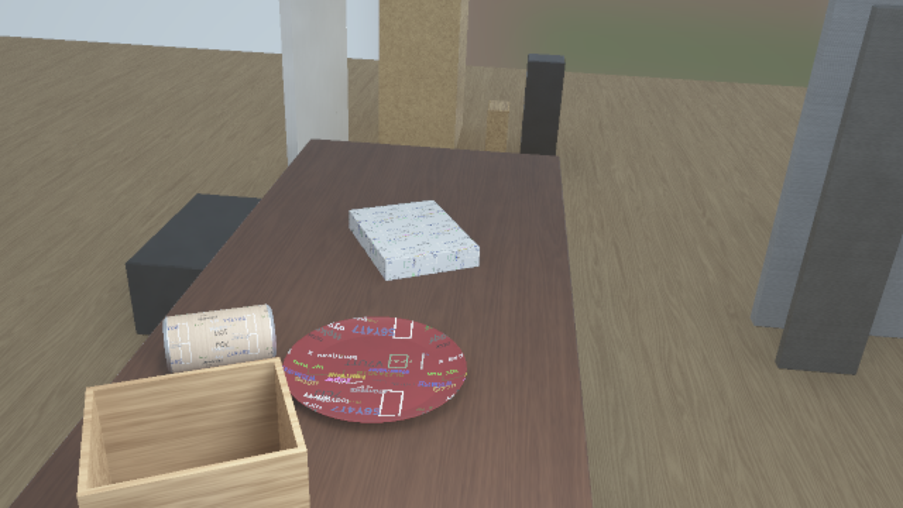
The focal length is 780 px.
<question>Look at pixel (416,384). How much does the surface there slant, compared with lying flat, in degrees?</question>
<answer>About 0 degrees</answer>
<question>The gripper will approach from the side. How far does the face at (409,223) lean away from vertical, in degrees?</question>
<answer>About 90 degrees</answer>
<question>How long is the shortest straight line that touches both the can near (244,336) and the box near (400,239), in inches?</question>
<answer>About 8.4 inches</answer>
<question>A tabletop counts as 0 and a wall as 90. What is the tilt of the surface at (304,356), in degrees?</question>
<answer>About 21 degrees</answer>
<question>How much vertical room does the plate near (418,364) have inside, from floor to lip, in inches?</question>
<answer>About 0.5 inches</answer>
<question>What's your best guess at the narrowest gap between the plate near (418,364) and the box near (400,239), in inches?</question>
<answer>About 4.9 inches</answer>
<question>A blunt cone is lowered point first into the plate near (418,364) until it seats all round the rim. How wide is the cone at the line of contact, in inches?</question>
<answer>About 8.4 inches</answer>
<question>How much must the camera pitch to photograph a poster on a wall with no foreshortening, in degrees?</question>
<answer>About 27 degrees</answer>
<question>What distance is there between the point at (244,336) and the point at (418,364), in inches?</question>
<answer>About 8.1 inches</answer>
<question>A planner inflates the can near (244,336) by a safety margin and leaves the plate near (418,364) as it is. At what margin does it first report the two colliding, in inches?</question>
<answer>About 0.5 inches</answer>
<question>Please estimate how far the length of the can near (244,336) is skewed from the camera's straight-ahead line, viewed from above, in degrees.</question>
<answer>About 70 degrees</answer>
